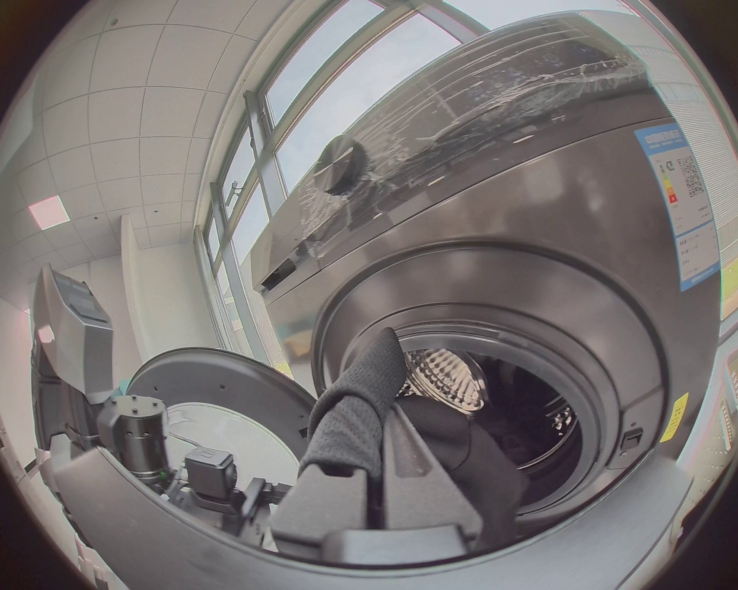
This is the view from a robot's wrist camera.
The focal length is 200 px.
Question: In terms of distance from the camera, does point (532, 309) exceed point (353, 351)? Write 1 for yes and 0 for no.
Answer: 0

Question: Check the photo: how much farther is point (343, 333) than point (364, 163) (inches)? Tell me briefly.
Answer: 3.6 inches farther.

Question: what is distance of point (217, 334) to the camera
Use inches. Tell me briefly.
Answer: That's 106.8 inches.

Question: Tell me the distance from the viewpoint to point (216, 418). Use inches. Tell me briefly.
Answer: I'd say 8.7 inches.

